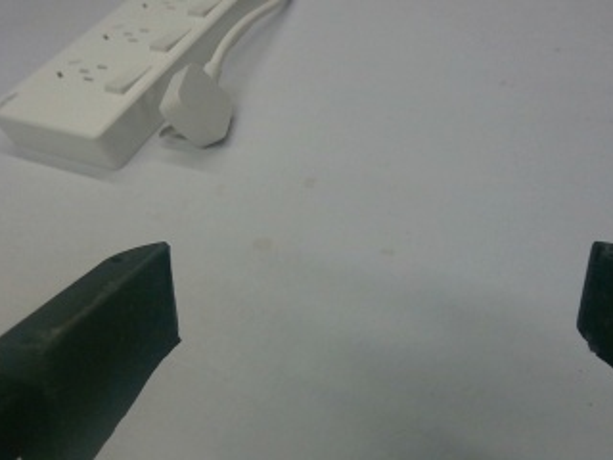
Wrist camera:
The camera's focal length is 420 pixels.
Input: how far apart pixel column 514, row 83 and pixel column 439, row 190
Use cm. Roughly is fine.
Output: Somewhere around 10 centimetres.
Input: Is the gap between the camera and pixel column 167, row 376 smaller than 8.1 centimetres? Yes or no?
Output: no
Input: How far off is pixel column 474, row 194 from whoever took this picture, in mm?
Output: Close to 196 millimetres.
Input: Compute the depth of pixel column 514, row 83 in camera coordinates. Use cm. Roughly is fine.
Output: 24 centimetres from the camera.
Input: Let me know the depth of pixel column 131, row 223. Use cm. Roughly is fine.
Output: Pixel column 131, row 223 sits about 22 centimetres away.
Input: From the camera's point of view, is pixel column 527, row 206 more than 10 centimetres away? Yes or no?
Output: yes
